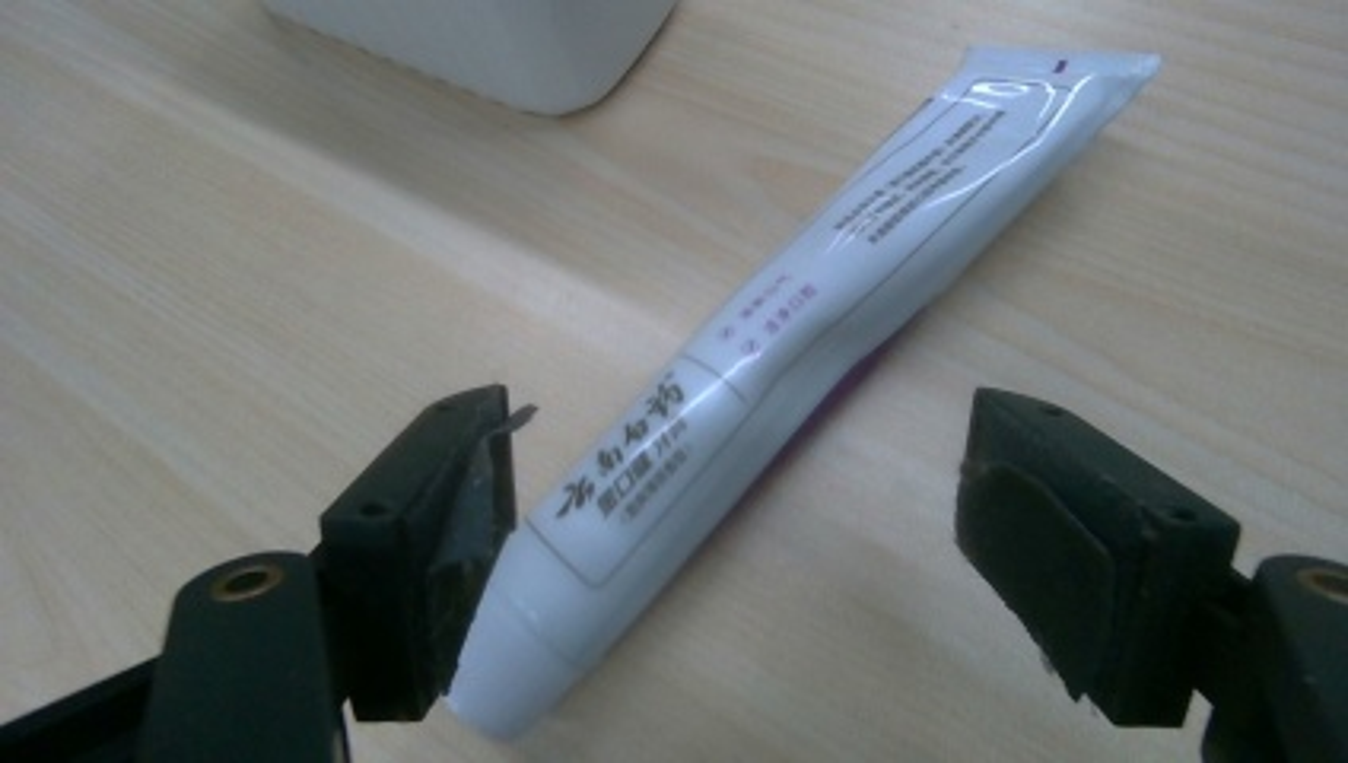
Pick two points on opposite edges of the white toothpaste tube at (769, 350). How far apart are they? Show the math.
Actual size ≈ 2.7 cm
Edge pixels: (727, 310), (821, 399)
Size in pixels = √((821 − 727)² + (399 − 310)²) = 129 px
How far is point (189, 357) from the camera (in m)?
0.19
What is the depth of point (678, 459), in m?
0.13
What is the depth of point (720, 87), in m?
0.20
